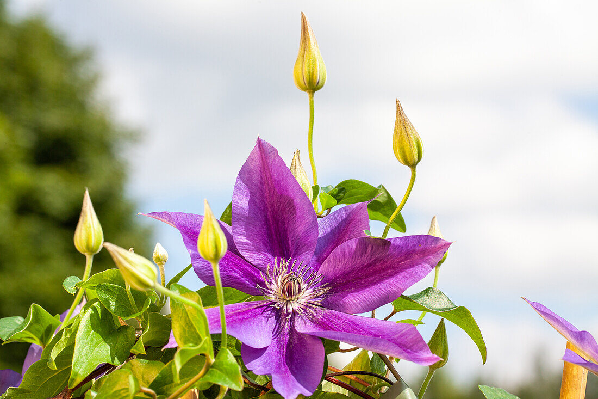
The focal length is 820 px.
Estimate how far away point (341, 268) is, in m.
0.35
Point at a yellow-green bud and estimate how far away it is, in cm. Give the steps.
Position in the image: (309, 61)
Endpoints: (303, 12), (311, 91)
Size in the image = √((311 − 303)² + (91 − 12)²) = 79 px
True size ≈ 3.9 cm
Depth = focal length × true size / size in the image = 820 × 3.9 / 79 = 40.5 cm
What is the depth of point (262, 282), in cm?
35.1
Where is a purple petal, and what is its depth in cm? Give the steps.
Position in the image: (368, 334)
Endpoints: (297, 317), (440, 358)
Size in the image = √((440 − 297)² + (358 − 317)²) = 149 px
True size ≈ 5.7 cm
Depth = focal length × true size / size in the image = 820 × 5.7 / 149 = 31.4 cm
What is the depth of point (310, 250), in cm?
35.0
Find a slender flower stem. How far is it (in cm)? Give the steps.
Position in the image: (311, 139)
Endpoints: (309, 91), (313, 184)
Size in the image = √((313 − 309)² + (184 − 91)²) = 93 px
True size ≈ 4.7 cm
Depth = focal length × true size / size in the image = 820 × 4.7 / 93 = 41.4 cm
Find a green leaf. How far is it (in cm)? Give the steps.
Position in the image: (443, 311)
Endpoints: (400, 295), (484, 342)
Size in the image = √((484 − 400)² + (342 − 295)²) = 96 px
True size ≈ 4.0 cm
Depth = focal length × true size / size in the image = 820 × 4.0 / 96 = 34.2 cm
